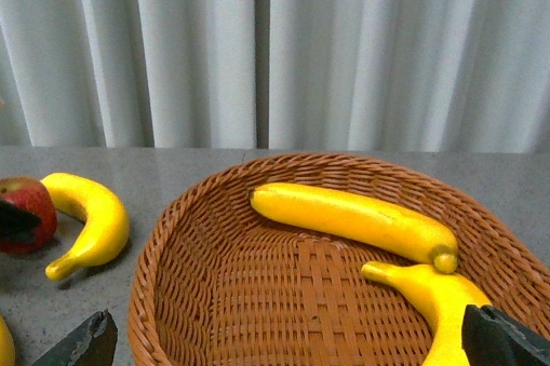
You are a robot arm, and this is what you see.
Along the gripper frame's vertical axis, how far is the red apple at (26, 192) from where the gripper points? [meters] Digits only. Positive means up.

-0.097

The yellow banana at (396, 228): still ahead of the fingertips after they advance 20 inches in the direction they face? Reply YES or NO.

NO.

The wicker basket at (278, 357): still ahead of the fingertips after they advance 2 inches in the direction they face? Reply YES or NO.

YES.

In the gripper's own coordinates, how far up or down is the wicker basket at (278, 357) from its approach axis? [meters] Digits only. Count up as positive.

-0.142

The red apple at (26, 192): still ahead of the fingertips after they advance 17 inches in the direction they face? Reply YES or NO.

NO.

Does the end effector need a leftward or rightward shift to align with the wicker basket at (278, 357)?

right

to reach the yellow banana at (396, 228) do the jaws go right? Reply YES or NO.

YES.

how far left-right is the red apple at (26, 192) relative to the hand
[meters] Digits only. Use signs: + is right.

-0.198

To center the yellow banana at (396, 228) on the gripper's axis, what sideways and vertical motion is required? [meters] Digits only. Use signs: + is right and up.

[0.113, -0.105]

